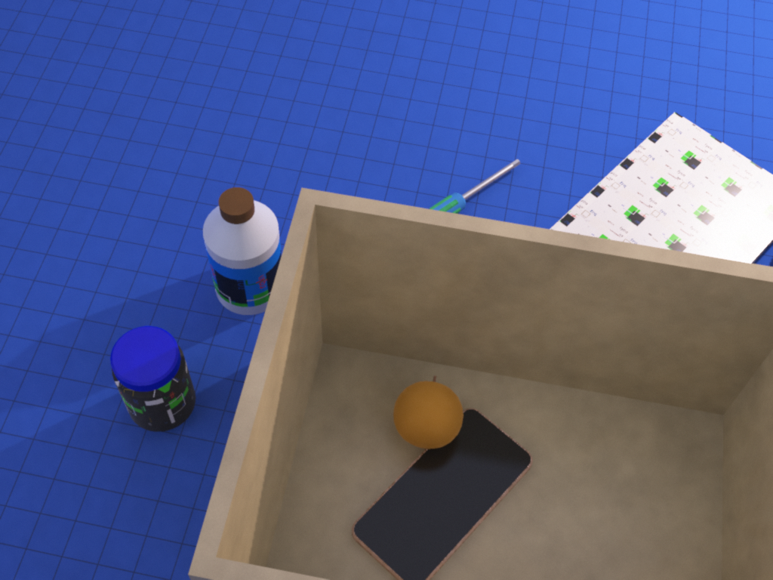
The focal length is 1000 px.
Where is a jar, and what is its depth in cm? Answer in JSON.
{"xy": [152, 378], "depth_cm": 81.2}
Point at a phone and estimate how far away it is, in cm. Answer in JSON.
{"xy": [441, 499], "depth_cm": 85.2}
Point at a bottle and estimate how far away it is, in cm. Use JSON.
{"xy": [242, 251], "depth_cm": 87.2}
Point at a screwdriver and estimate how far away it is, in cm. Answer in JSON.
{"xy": [459, 200], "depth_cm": 101.0}
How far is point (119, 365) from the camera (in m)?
0.818
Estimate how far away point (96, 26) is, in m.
1.150
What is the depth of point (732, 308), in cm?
76.6
